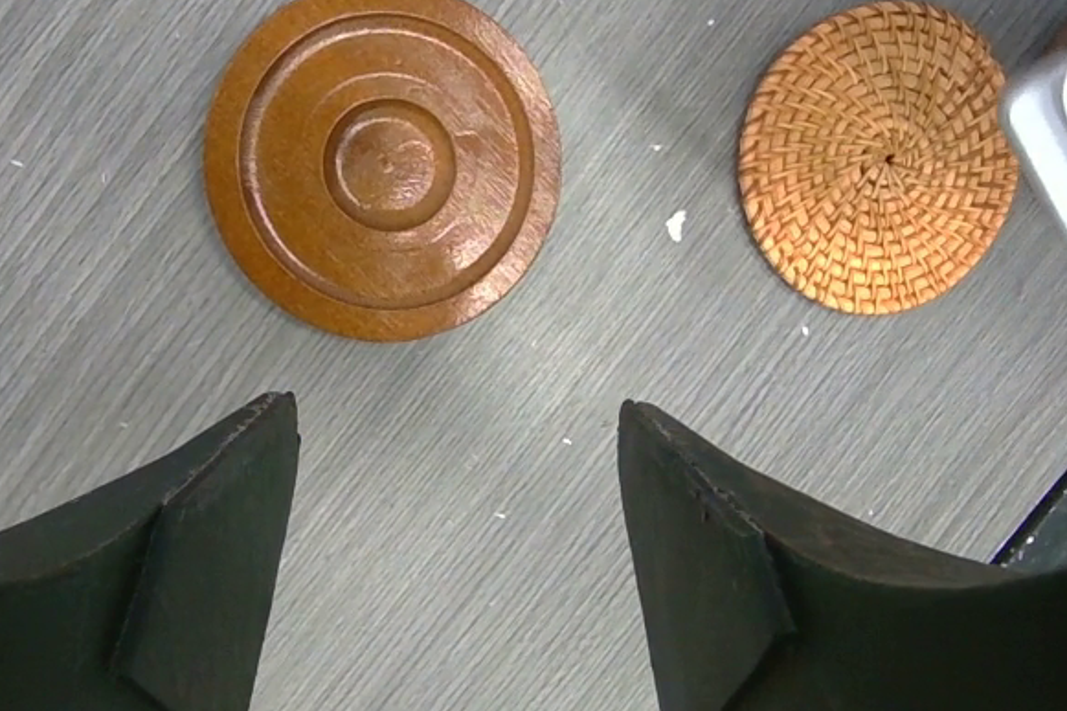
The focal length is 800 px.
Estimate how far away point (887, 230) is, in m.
0.279
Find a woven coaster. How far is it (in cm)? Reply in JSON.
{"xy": [876, 162], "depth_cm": 27.4}
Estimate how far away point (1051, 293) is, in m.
0.299
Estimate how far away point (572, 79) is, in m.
0.259
